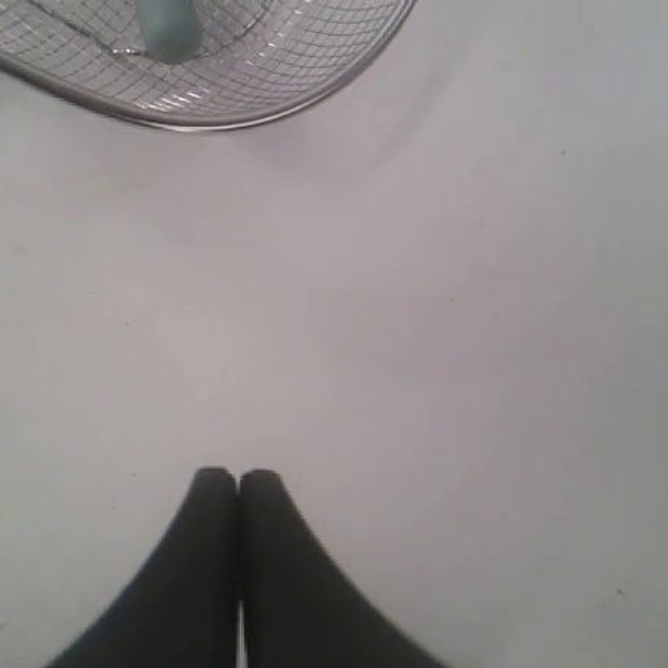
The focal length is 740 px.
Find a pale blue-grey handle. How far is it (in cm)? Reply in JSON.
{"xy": [169, 23], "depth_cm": 29.7}
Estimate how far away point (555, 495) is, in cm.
36.2
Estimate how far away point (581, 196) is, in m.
0.364
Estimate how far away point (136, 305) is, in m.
0.327
